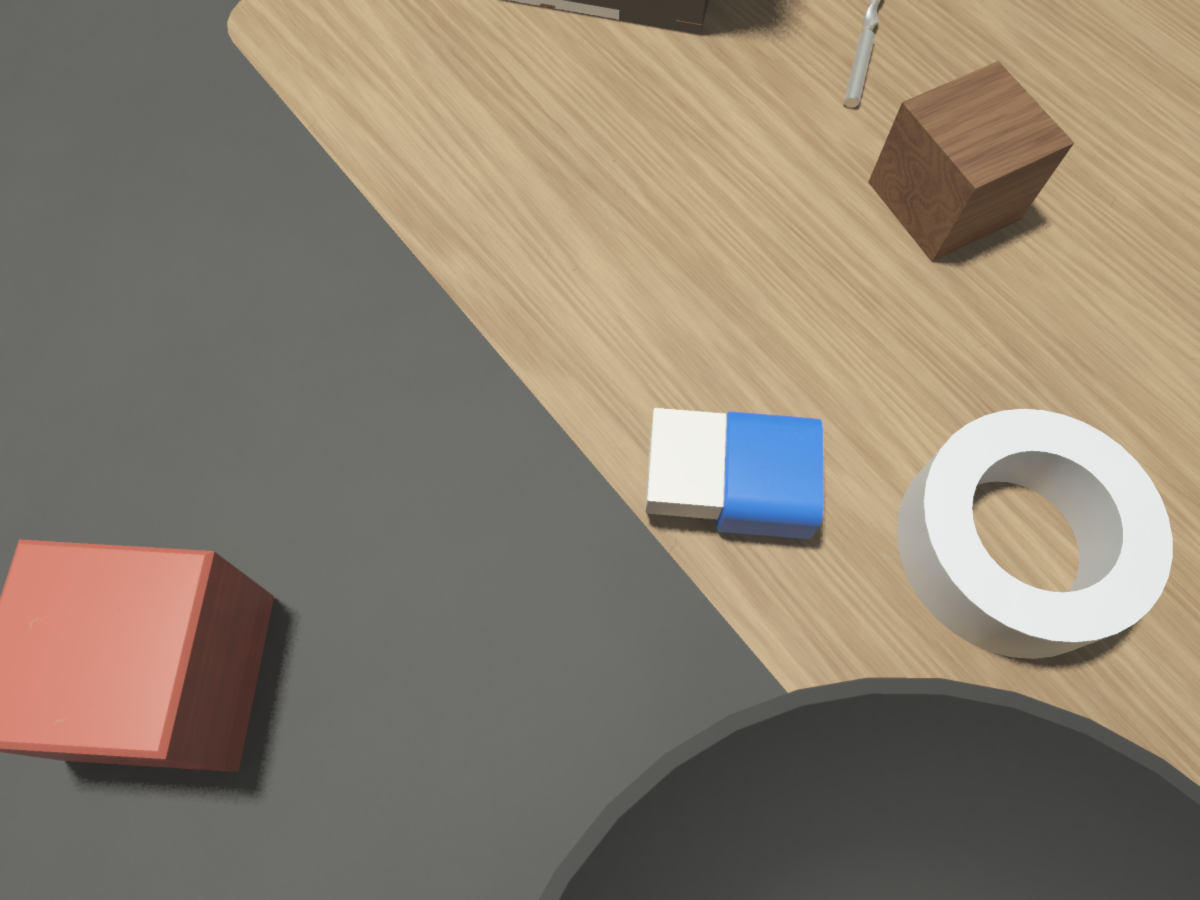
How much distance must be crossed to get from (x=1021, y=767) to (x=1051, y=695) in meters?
0.03

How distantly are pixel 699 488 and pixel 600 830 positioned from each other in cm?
7.4

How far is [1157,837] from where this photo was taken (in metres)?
0.17

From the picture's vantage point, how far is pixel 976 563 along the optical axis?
19.0 cm

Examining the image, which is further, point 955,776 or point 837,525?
point 837,525

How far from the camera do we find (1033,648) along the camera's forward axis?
0.628ft

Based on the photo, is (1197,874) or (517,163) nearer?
(1197,874)

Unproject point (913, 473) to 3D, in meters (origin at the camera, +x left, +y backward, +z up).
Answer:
(-0.076, -0.218, -0.006)

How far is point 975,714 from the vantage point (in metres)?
0.17

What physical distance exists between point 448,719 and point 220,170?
165mm

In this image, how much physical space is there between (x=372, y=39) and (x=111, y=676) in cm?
19.9

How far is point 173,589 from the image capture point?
0.550 ft

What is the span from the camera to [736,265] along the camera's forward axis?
24.1 cm

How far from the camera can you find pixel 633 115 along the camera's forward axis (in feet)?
0.86

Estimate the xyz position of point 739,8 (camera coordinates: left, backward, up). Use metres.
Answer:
(-0.043, -0.278, 0.136)

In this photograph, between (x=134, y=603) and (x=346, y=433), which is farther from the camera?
(x=346, y=433)

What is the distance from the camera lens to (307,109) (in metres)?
0.26
